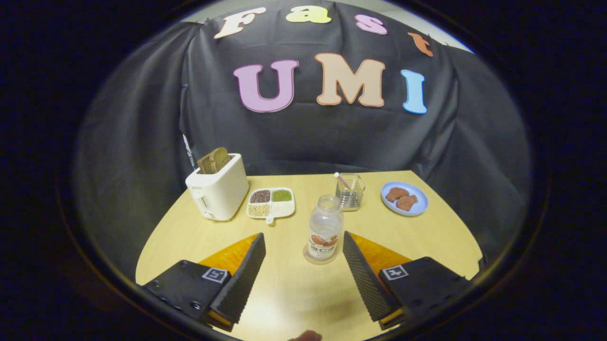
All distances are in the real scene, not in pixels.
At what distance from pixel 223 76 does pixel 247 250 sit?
0.78 m

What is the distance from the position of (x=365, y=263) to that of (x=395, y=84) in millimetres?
851

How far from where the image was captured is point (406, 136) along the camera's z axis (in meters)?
0.69

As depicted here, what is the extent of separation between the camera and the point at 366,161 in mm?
751

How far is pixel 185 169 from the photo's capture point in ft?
2.02

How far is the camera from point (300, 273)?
267 millimetres

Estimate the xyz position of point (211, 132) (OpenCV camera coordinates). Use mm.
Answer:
(-464, -247, 623)

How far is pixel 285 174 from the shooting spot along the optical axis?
771mm

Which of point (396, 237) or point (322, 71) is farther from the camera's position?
point (322, 71)

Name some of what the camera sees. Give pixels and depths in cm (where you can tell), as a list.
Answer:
- clear glass cup [350,193]
- clear plastic bottle [326,230]
- wooden table [427,237]: 32.3 cm
- white toaster [218,192]: 35.4 cm
- blue plate [404,199]: 46.1 cm

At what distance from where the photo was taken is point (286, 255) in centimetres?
31.2

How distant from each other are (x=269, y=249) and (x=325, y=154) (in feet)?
1.77

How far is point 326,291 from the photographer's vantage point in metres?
0.23

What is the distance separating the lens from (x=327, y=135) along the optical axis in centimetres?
67.7

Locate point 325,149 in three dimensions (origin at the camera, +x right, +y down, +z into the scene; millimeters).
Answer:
(84, -144, 712)

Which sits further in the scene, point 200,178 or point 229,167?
point 229,167

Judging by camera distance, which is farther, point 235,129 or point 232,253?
point 235,129

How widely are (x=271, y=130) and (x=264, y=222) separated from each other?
45.3 cm
